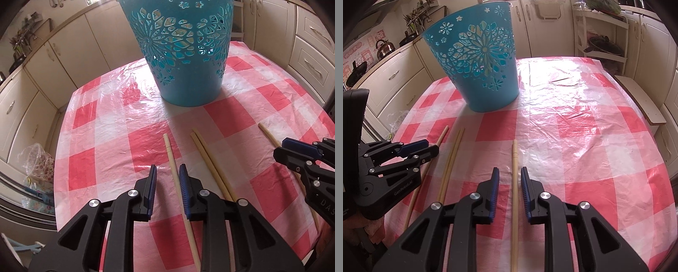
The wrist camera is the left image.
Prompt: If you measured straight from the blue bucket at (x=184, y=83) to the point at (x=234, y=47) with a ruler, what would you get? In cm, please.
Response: 28.0 centimetres

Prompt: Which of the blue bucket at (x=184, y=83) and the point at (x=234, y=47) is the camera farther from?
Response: the point at (x=234, y=47)

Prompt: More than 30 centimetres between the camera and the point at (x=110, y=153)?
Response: nope

